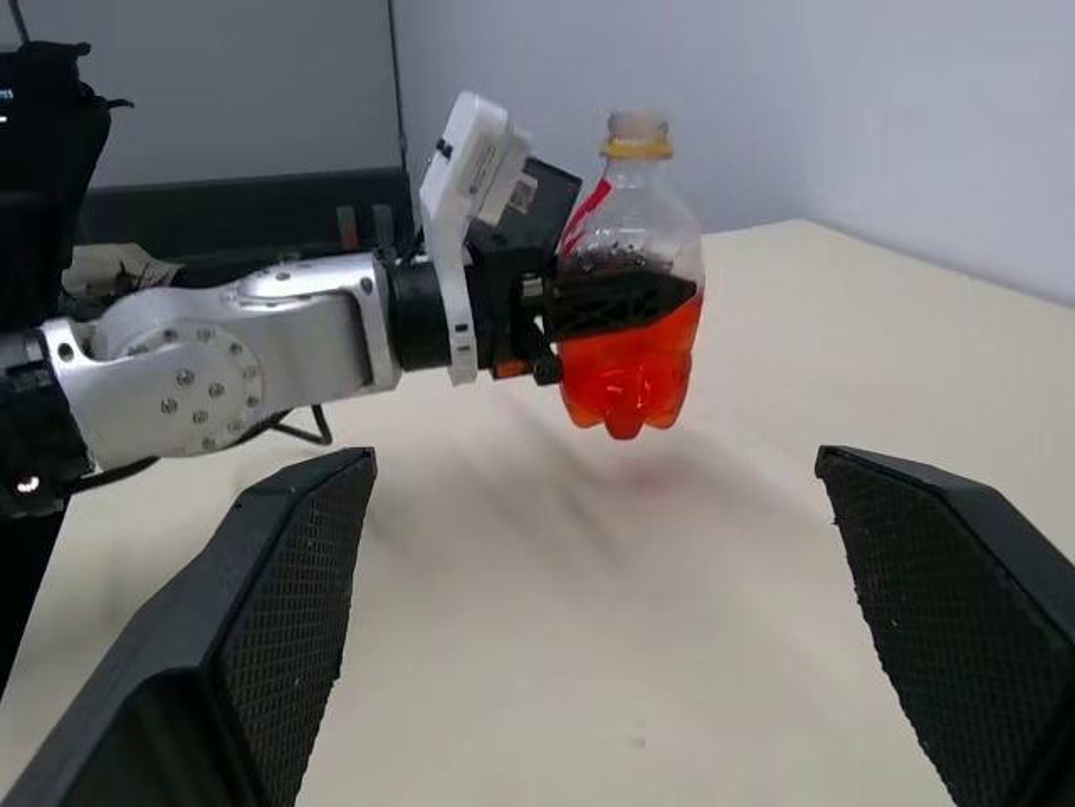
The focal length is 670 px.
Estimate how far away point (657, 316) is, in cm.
31.1
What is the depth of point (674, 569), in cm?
31.1
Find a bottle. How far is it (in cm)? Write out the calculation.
Position in the image: (625, 379)
Opposite edges: (628, 438), (634, 111)
Size in pixels = √((634 − 628)² + (438 − 111)²) = 327 px
True size ≈ 15.9 cm
Distance from the camera = focal length × true size ÷ size in pixels = 670 × 15.9 ÷ 327 = 32.6 cm
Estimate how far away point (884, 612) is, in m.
0.086
